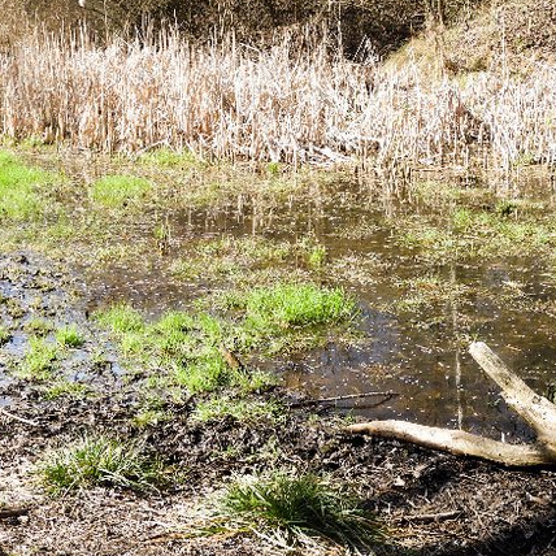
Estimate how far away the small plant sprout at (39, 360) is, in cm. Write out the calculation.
Opposite edges: (32, 335), (32, 379)
Physical span ~ 22.4 cm
Span in the image = 379 - 335 = 44 px
Focal length ~ 990 px
Depth = focal length * physical span / span in the image = 990 * 22.4 / 44 = 504.0 cm
